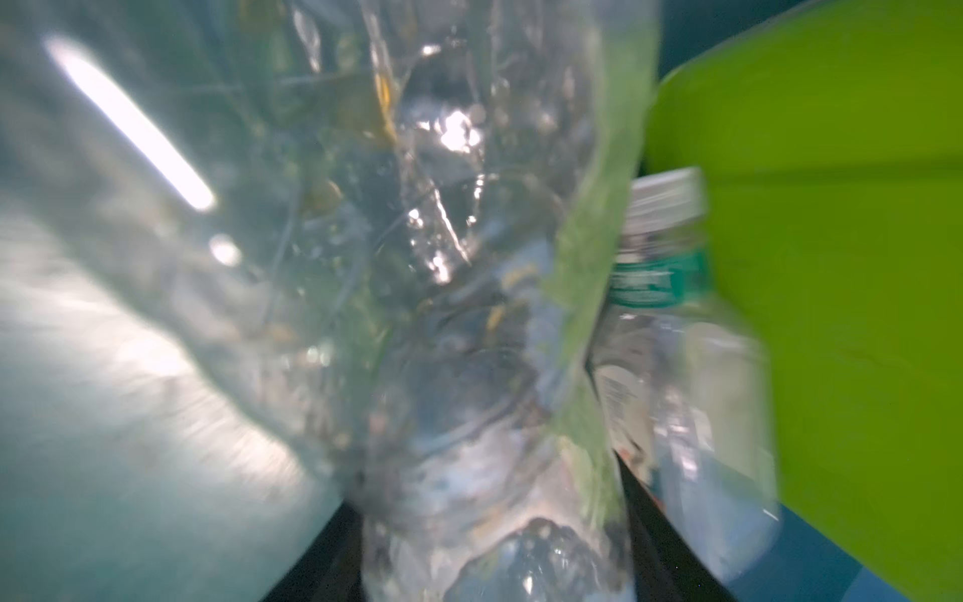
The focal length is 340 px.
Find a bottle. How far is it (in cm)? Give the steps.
Pixel: (677, 358)
Edges: (630, 201), (739, 573)
Size in the image = √((739 - 630)² + (573 - 201)²) = 388 px
True size ≈ 15.6 cm
Depth = focal length · true size / size in the image = 340 · 15.6 / 388 = 13.7 cm
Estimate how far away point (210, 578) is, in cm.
12.7
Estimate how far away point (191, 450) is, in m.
0.117
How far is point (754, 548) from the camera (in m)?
0.147
